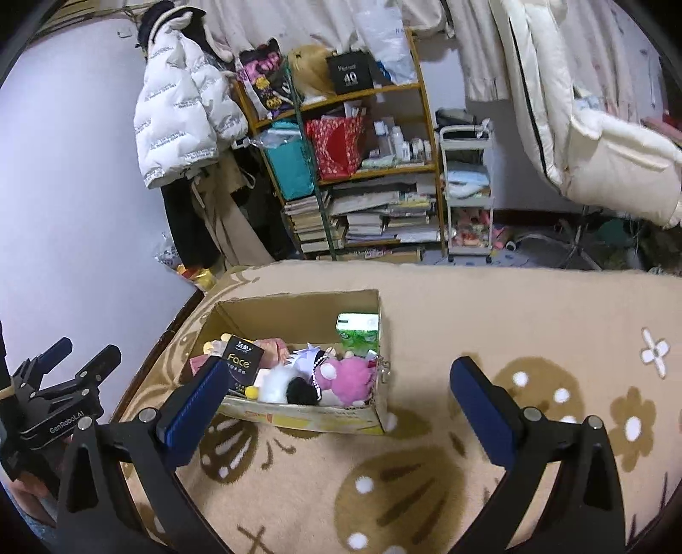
Where in the image do you see a cluttered bookshelf, and how far from the camera (in millimeters)? Write "unknown" for anything that's not in the picture.
Answer:
[354, 171], 989 mm
Is the surface at [319, 375] nearer the camera than the tan butterfly-patterned blanket at [533, 341] is? Return a boolean. Write "unknown" for anything that's not in the picture.
Answer:
true
How long would a straight line from the surface at [296, 428] to the surface at [443, 128] be? (in millimeters)
Answer:
941
How far apart are the surface at [383, 506] and the pink plush at [348, 379] in real space, point to point? (in millimeters)
Write "unknown" for anything that's not in the picture.
Answer:
166
Do you think the surface at [117, 266] or the surface at [503, 309] is closer to the camera?
Answer:
surface at [503, 309]
